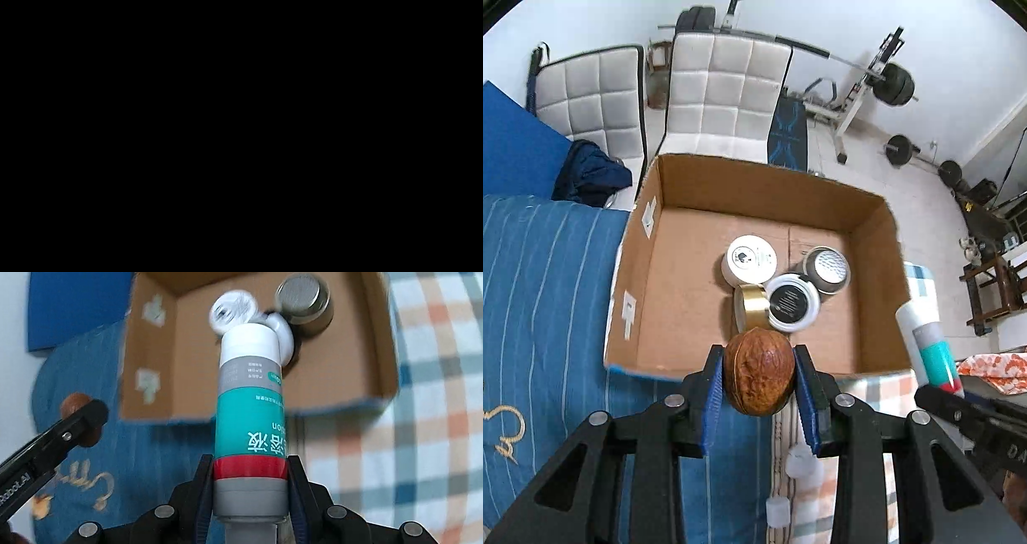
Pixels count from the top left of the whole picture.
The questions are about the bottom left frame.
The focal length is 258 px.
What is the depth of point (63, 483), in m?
0.55
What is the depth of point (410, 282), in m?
0.28
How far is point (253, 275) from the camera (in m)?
0.38
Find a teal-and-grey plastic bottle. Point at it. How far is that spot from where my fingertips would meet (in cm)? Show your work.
Where the fingertips would meet: pixel (250, 467), depth ≈ 12.9 cm
Teal-and-grey plastic bottle: pixel (249, 421), depth ≈ 10.3 cm
Forward = object depth − fingertip depth = 10.3 − 12.9 = -2.6 cm
Right of the fingertips ≈ -0.1 cm
Down from the fingertips ≈ -2.6 cm
Distance = √(forward² + right² + down²) = √((-2.6)² + (-0.1)² + (-2.6)²) = 3.7 cm
